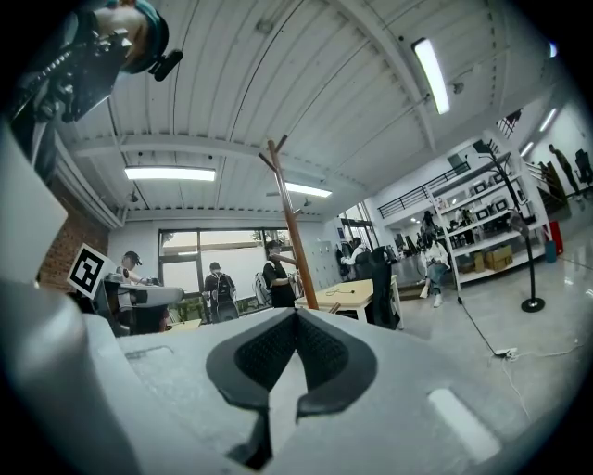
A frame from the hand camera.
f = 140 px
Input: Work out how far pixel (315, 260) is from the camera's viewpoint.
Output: 11.9 feet.
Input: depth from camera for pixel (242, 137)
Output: 5.0 feet.
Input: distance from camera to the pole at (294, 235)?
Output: 1.6 feet.
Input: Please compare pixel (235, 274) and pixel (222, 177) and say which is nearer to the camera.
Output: Pixel (222, 177).
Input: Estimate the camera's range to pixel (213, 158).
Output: 5.4 feet.
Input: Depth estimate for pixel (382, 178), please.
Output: 10.2 feet.
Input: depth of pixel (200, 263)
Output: 9.1 feet.
